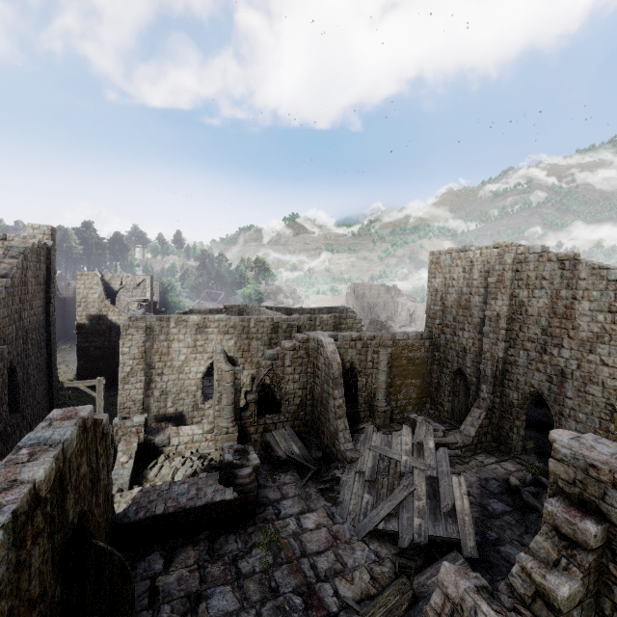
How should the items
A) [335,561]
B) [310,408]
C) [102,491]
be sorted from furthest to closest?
[310,408]
[335,561]
[102,491]

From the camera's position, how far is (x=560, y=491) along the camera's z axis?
6191mm

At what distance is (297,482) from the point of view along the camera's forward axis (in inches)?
557

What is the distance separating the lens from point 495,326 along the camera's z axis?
18.0m

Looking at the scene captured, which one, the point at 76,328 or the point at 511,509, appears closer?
the point at 511,509

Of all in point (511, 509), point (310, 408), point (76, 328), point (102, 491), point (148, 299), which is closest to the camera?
point (102, 491)

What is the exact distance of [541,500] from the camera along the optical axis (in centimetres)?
1283

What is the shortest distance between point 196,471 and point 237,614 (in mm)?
6564

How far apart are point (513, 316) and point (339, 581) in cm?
1547

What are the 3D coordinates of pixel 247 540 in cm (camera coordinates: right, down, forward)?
(-214, 811, 1080)

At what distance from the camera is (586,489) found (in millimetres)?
5793

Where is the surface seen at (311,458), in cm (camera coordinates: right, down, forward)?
(17, 761, 1566)

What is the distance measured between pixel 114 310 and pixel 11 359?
14.1 m

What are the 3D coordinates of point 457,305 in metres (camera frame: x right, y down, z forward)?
(10.13, -0.23, 20.98)

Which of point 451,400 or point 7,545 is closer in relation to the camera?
point 7,545

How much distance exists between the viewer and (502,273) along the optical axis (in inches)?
694

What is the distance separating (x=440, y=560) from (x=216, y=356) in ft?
41.0

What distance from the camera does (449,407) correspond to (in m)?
21.8

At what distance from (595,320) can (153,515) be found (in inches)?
776

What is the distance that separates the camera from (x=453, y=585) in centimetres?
510

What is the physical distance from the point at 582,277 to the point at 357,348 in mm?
11883

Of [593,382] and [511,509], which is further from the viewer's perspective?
[593,382]

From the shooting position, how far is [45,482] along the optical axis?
471cm
